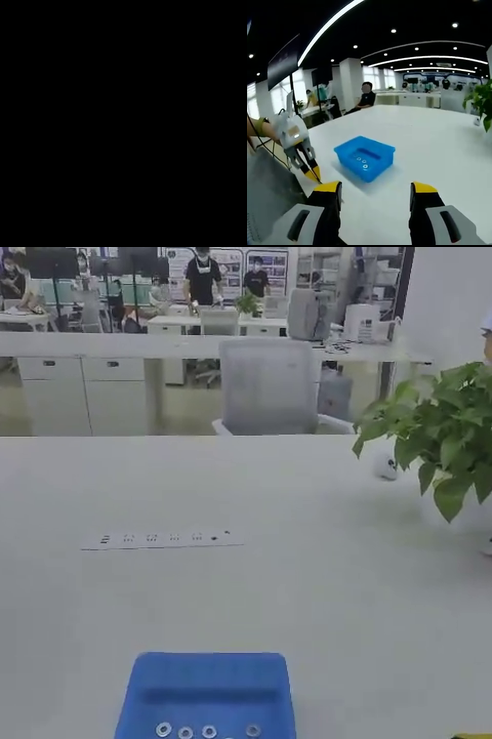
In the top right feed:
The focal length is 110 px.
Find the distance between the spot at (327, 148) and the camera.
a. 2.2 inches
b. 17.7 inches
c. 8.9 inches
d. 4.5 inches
b. 17.7 inches
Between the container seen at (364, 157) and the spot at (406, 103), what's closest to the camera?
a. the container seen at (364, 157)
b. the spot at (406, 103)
a. the container seen at (364, 157)
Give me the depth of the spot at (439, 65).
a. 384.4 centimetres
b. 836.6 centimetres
a. 384.4 centimetres
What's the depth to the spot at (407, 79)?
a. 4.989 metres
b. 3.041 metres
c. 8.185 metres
a. 4.989 metres
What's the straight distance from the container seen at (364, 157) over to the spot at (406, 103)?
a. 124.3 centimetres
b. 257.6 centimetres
b. 257.6 centimetres
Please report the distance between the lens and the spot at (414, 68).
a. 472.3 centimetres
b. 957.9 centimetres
a. 472.3 centimetres
